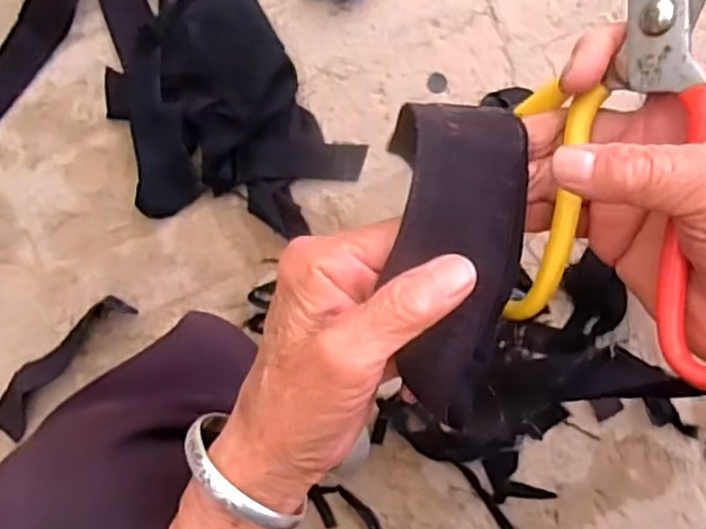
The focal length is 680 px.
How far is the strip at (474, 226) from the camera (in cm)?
25.7
